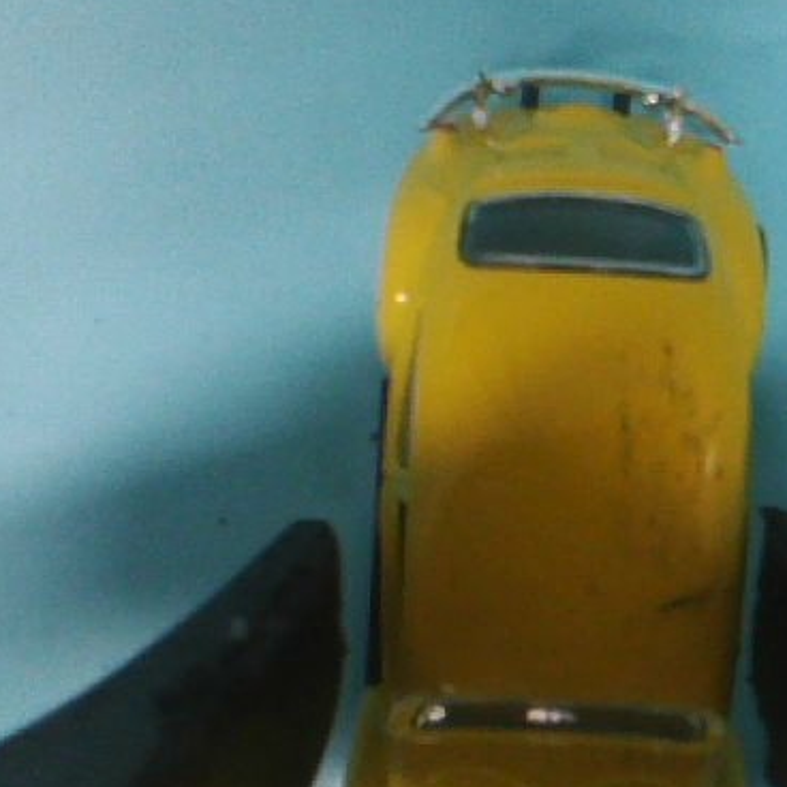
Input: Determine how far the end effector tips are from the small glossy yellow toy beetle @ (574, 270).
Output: about 4.2 cm
